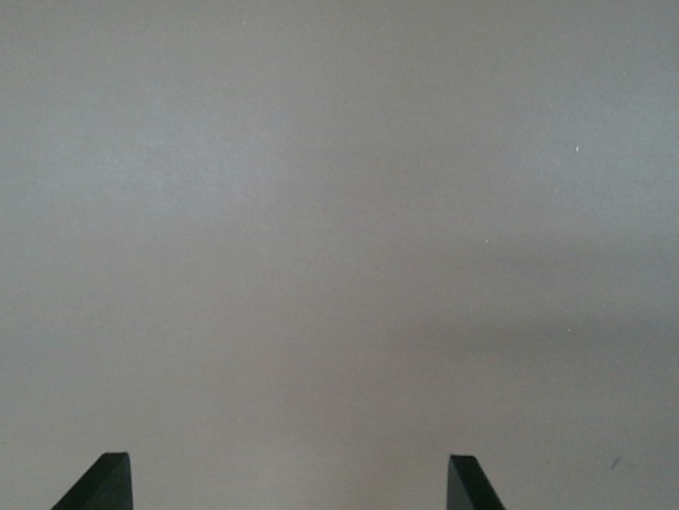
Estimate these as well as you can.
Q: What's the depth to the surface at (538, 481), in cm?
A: Around 65.1 cm.
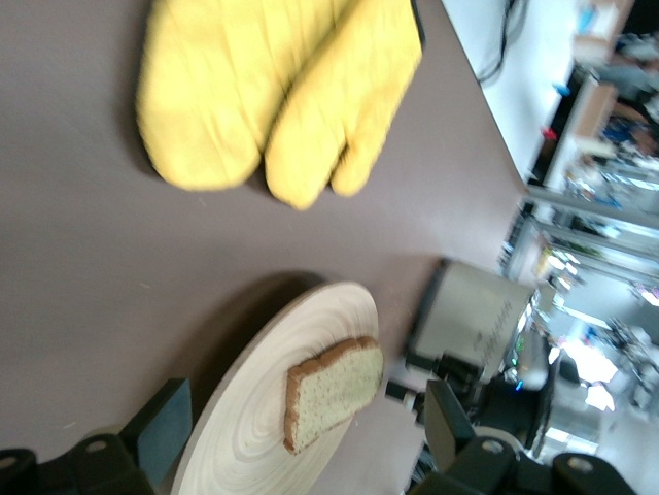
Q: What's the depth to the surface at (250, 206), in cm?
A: Around 30.8 cm.
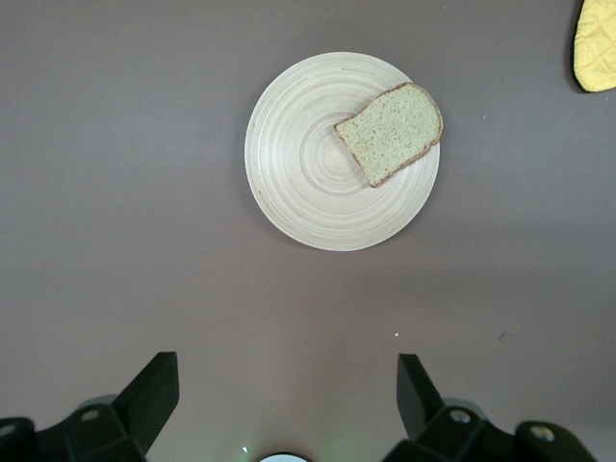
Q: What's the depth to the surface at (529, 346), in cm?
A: Around 66.2 cm.
